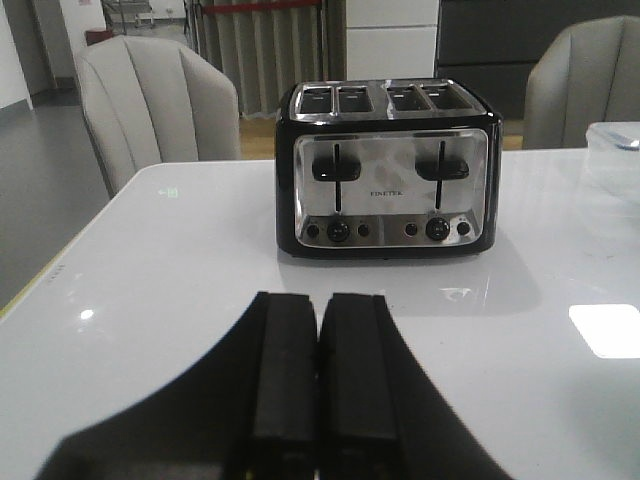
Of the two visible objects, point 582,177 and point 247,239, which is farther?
point 582,177

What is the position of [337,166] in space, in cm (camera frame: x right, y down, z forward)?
(1.8, -5.6, 53.6)

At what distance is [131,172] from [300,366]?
1.50 metres

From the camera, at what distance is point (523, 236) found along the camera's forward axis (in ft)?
2.12

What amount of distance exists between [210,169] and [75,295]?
399mm

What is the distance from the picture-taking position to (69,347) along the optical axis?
474 millimetres

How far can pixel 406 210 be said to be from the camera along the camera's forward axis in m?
0.57

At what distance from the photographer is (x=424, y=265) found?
1.922ft

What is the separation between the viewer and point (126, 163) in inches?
57.31

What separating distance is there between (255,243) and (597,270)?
41.3 centimetres

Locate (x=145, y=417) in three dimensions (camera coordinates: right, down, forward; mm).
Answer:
(-25, 28, 70)

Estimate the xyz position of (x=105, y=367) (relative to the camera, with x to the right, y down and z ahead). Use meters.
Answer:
(-0.196, 0.136, 0.449)

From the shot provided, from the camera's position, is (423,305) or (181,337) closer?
(181,337)

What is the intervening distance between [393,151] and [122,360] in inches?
13.43

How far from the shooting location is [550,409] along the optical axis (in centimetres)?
39.1

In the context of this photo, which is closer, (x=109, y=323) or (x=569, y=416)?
(x=569, y=416)

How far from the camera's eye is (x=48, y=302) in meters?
0.54

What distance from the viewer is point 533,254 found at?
0.60 metres

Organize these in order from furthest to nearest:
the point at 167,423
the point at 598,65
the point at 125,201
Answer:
the point at 598,65 → the point at 125,201 → the point at 167,423

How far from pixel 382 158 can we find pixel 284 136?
0.11 metres

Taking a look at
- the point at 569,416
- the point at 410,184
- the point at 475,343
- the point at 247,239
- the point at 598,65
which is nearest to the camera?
the point at 569,416

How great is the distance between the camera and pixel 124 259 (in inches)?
24.52

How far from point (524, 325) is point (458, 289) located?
3.12 inches
